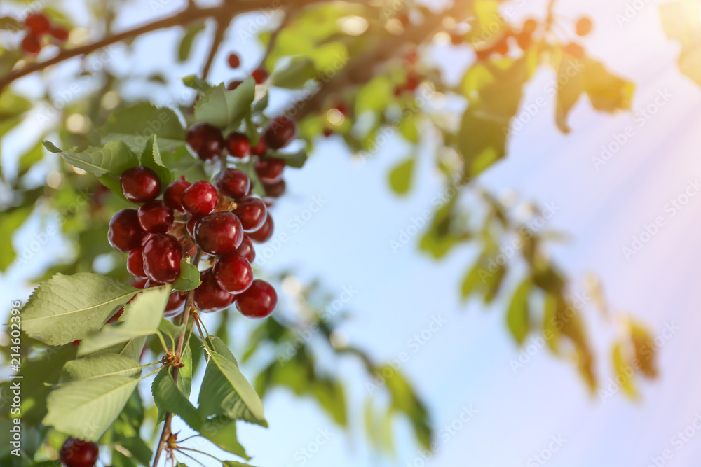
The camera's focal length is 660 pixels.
When the fruit cluster at pixel (40, 31) and the green leaf at pixel (72, 306) are compared by camera distance, the farther is the fruit cluster.
The segment joining the cluster of red cherries at pixel (205, 222) and the ripe cherry at pixel (219, 233) has a length of 0.7 cm.
Of the two, the point at (120, 128) and the cluster of red cherries at pixel (205, 222), the one nearest the camera is the cluster of red cherries at pixel (205, 222).
The range from the camera to the ripe cherry at pixel (219, 233) is 26.2 cm.
The photo places the point at (119, 174) at a depth of 26.9 cm.
The point at (227, 400) has a depth from the camera of 22.7 cm.
The scene depth at the point at (226, 201) is 29.9 cm.
